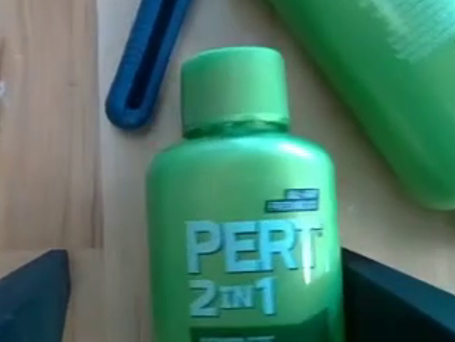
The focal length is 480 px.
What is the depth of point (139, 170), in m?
0.110
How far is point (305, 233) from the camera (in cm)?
8.3
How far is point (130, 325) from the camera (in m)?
0.107
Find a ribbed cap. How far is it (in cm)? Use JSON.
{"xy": [234, 77], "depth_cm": 8.8}
